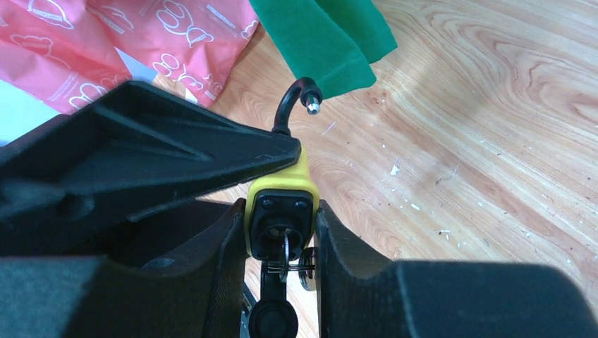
(1) How far away from the viewer does the yellow padlock located at [281, 186] sit? In cm, please. Leave out the unit.
Solution: 12.1
(2) Does the spot at pixel [235, 298] appear deeper in the image than the spot at pixel [498, 153]? (yes/no)
Solution: No.
(3) camera to the spot at pixel [126, 180] distance pls
In cm, please. Leave out the unit.
Solution: 9.7
(4) Which sits in front relative to the camera, the spot at pixel [302, 135] or the spot at pixel [517, 188]?
Solution: spot at pixel [517, 188]
(5) Is the spot at pixel [127, 262] further away from the camera than the spot at pixel [559, 116]? (yes/no)
Solution: No.
(6) Measure the straight-line distance from the yellow padlock located at [281, 186] to the spot at pixel [235, 298]. In cm, please. Leave out the unit.
Solution: 4.4
(7) I'd like to know the distance between the spot at pixel [498, 153] and the spot at pixel [126, 180]. In cm, please. Leave out the unit.
Solution: 28.4
